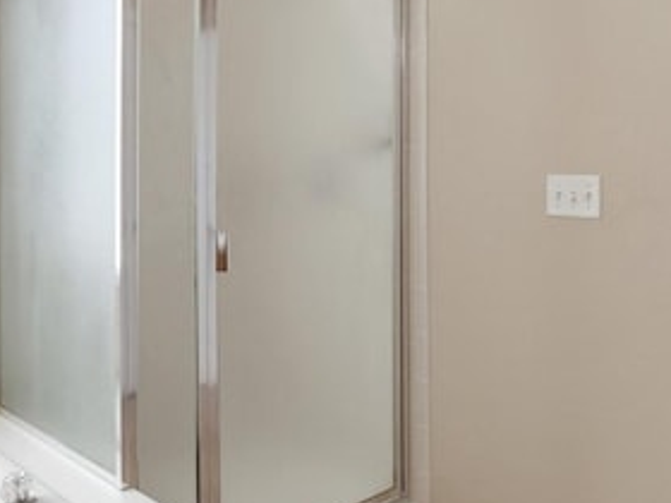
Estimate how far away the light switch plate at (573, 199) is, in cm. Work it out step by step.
Endpoints: (545, 196), (601, 196)
Physical size ≈ 16.2 cm
Size in the image = 601 - 545 = 56 px
Focal length ≈ 730 px
Depth = focal length * physical size / size in the image = 730 * 16.2 / 56 = 211.2 cm
